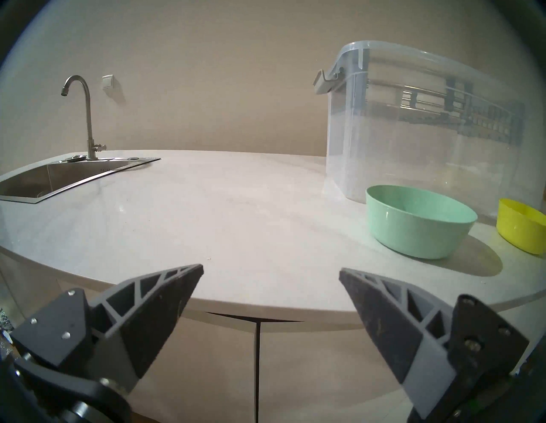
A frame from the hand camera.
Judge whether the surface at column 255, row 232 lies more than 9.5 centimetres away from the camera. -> Yes.
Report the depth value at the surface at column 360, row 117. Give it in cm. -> About 29.0 centimetres.
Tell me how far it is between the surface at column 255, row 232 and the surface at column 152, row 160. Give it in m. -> It comes to 0.566 metres.
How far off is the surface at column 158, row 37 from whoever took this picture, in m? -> Maybe 0.934 metres.
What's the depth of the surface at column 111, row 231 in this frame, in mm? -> 208 millimetres from the camera.
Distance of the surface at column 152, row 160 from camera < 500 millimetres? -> No.
